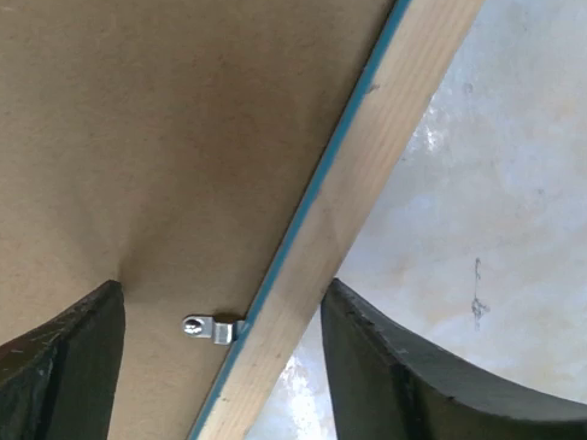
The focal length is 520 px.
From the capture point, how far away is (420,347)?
0.098 meters

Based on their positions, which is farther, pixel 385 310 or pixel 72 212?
pixel 385 310

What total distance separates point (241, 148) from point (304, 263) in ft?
0.116

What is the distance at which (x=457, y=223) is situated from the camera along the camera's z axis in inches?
6.17

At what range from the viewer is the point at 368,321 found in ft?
0.364

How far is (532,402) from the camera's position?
71mm

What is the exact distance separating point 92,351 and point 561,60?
0.432ft

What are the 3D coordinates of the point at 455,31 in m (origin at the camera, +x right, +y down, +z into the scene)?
(0.036, -0.043, 0.122)

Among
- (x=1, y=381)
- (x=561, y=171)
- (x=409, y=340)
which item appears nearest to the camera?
(x=1, y=381)

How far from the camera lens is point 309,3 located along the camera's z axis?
12.1cm

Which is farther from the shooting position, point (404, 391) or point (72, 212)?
point (72, 212)

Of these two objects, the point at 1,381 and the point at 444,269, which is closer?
the point at 1,381

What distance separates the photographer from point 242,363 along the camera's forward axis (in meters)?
0.156

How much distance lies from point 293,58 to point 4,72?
0.072 m

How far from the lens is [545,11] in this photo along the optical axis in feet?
0.432

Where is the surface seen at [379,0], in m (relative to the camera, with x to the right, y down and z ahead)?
(0.019, -0.051, 0.122)

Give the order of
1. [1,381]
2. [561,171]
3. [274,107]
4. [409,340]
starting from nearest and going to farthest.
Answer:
1. [1,381]
2. [409,340]
3. [274,107]
4. [561,171]

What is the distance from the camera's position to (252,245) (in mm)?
147

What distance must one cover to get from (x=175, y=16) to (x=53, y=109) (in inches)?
1.54

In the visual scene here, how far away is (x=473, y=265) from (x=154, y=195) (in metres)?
0.097

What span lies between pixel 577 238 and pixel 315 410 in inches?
4.00

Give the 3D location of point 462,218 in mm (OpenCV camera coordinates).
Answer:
(48, 0, 156)

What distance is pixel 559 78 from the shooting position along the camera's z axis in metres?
0.139
